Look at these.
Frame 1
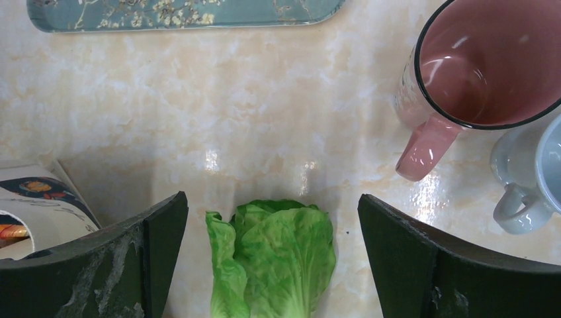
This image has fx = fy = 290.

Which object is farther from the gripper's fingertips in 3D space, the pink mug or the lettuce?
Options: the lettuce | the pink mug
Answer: the pink mug
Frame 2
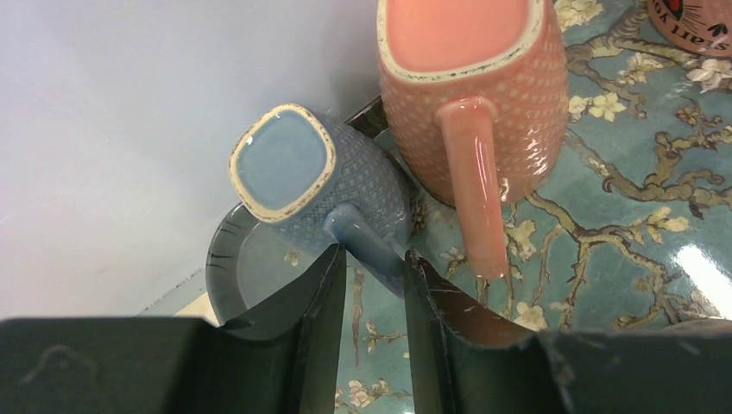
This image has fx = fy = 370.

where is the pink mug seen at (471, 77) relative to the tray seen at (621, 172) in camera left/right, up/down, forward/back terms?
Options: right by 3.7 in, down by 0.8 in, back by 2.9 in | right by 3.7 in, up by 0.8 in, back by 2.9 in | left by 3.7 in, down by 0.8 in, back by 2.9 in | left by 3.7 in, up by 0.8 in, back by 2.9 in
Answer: left by 3.7 in, up by 0.8 in, back by 2.9 in
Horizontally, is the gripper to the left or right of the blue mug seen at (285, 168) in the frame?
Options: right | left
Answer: right
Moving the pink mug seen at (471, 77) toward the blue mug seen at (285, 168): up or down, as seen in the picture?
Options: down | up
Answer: down
